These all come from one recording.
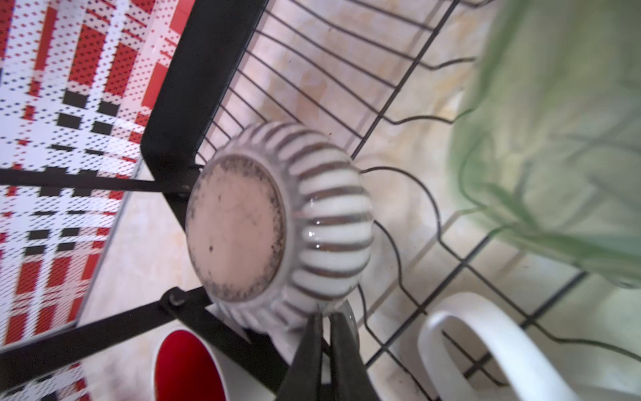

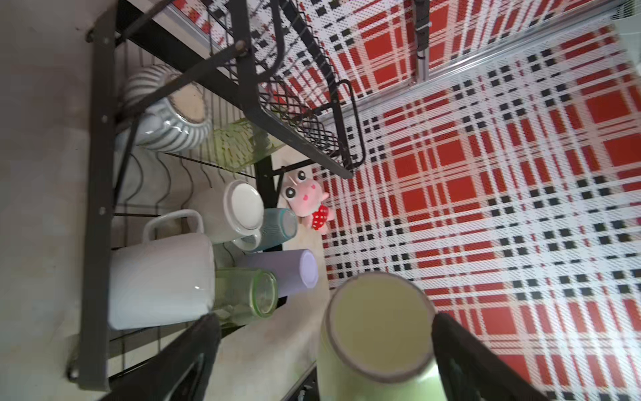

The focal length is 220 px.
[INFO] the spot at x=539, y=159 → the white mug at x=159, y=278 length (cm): 88.8
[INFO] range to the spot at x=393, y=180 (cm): 78.9
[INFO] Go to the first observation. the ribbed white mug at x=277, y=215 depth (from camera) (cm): 8.7
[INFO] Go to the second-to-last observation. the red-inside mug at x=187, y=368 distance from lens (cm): 17.5
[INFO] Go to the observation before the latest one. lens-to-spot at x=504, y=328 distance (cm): 7.8
